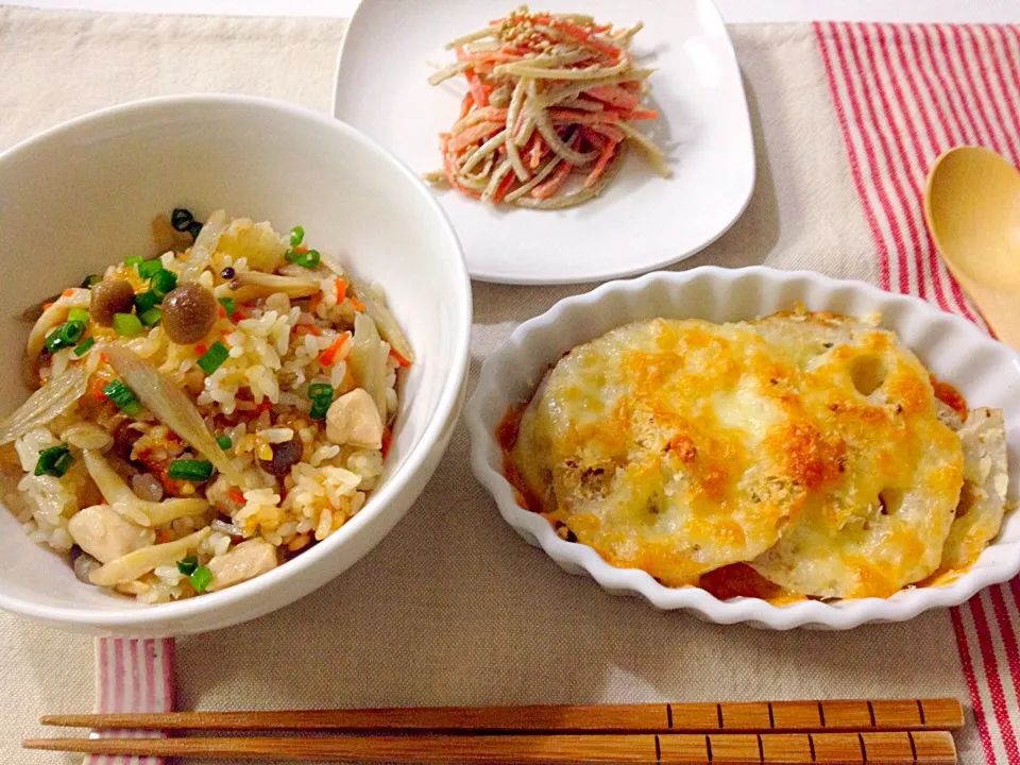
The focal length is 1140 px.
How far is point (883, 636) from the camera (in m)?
0.298
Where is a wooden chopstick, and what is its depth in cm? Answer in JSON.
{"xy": [571, 717], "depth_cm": 28.2}
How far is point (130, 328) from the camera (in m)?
0.285
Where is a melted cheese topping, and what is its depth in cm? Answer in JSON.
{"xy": [746, 454], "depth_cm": 29.7}
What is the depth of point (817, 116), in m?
0.416
